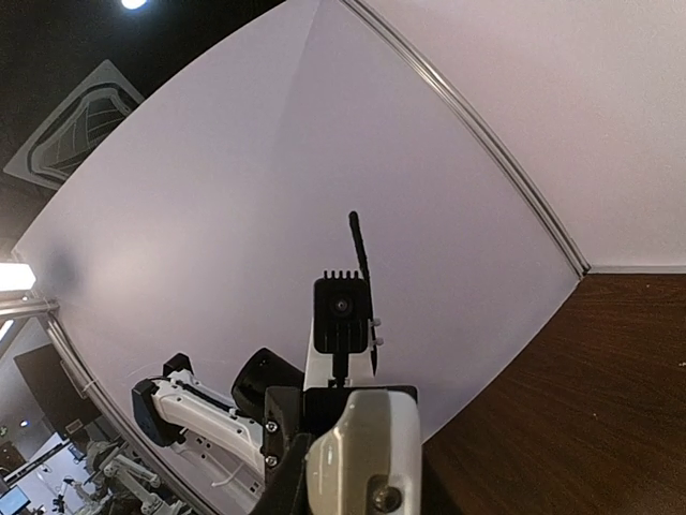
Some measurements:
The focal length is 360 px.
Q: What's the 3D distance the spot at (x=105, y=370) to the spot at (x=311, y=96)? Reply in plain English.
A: Straight-line distance, the spot at (x=105, y=370) to the spot at (x=311, y=96): 741 mm.
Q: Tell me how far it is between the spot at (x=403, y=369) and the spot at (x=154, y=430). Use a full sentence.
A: The real-world distance between the spot at (x=403, y=369) and the spot at (x=154, y=430) is approximately 473 mm.
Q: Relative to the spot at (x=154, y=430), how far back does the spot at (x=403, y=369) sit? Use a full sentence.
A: In this image, the spot at (x=403, y=369) is behind the spot at (x=154, y=430) by roughly 298 mm.
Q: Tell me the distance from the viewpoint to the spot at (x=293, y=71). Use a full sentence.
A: Relative to the camera, the spot at (x=293, y=71) sits at a depth of 710 mm.
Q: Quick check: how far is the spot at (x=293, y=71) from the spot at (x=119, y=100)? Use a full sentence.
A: The segment joining the spot at (x=293, y=71) and the spot at (x=119, y=100) has a length of 2013 mm.
